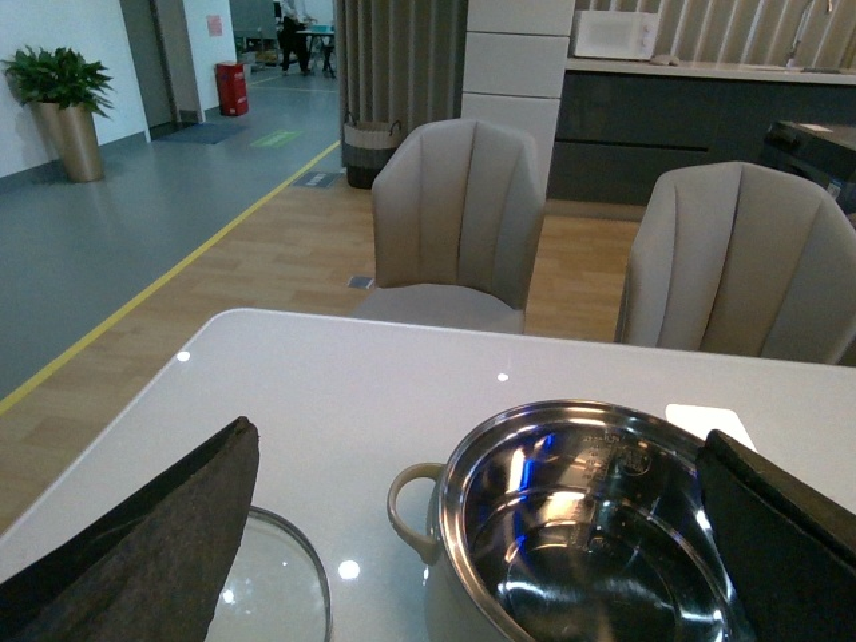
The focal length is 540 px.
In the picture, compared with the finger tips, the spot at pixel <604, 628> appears lower.
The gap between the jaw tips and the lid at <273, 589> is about 42.1cm.
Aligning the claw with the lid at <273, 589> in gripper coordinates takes 13.8cm to the left and 34.3cm down.
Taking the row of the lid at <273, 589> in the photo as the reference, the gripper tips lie above it.
